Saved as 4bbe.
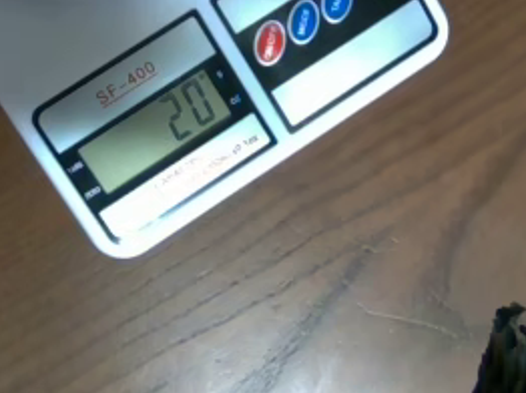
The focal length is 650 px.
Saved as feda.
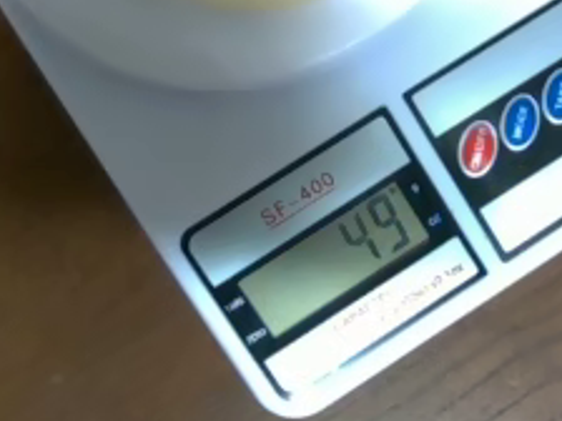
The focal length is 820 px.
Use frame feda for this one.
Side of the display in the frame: right.
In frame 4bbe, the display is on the left.
